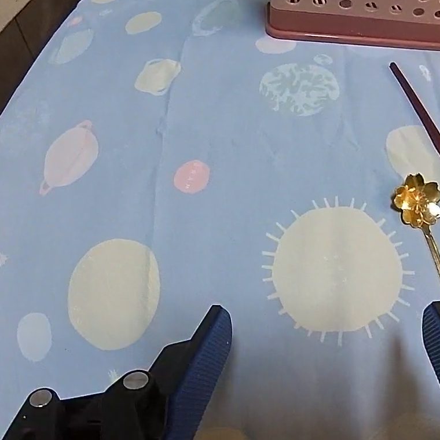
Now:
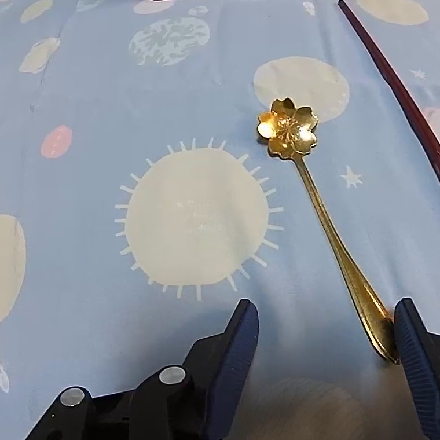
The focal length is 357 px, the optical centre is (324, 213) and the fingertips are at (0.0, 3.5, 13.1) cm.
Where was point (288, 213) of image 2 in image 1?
[417, 276]
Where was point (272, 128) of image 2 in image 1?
[406, 199]
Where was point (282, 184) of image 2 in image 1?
[413, 250]
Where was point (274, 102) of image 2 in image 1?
[408, 176]
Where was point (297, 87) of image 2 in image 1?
[423, 159]
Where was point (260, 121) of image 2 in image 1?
[398, 192]
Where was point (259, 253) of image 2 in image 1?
[393, 310]
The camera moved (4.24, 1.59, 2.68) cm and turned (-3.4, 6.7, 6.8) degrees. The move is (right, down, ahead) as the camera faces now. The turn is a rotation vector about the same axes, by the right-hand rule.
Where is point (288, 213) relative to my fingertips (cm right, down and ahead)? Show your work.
Same point in image 1: (417, 276)
Lens distortion: small
With the camera's turn undone = (417, 276) rotated by (3.4, -6.7, -6.8) degrees = (378, 245)
Shift in x = 378 - 288 = 90 px
Pixels from centre = 378 - 324 = 54 px
Depth = (focal length * move right - pixels from centre * move ahead) / shift = (357 * 4.24 - 54 * 2.68) / 90 = (1513.68 - 144.72) / 90 = 1368.96 / 90 = 15.2 cm
Right of the camera = (x - centre x) * depth / focal length = (288 - 324) * 15.2 / 357 = -1.5 cm
Down from the camera = (y - centre y) * depth / focal length = (213 - 213) * 15.2 / 357 = 0.0 cm
Offset = (right, down, depth) - fingertips = (-1.5, 0.0, 15.2) - (0.0, 3.5, 13.1) = (-1.5, -3.5, 2.1) cm
Between the fingers? no
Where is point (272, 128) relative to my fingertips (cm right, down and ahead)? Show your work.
Same point in image 1: (406, 199)
Lens distortion: small
With the camera's turn undone = (406, 199) rotated by (3.4, -6.7, -6.8) degrees = (360, 171)
Shift in x = 360 - 272 = 88 px
Pixels from centre = 360 - 324 = 36 px
Depth = (focal length * move right - pixels from centre * move ahead) / shift = (357 * 4.24 - 36 * 2.68) / 88 = (1513.68 - 96.48) / 88 = 1417.2 / 88 = 16.1 cm
Right of the camera = (x - centre x) * depth / focal length = (272 - 324) * 16.1 / 357 = -2.3 cm
Down from the camera = (y - centre y) * depth / focal length = (128 - 213) * 16.1 / 357 = -3.8 cm
Offset = (right, down, depth) - fingertips = (-2.3, -3.8, 16.1) - (0.0, 3.5, 13.1) = (-2.3, -7.3, 3.0) cm
Between the fingers? no
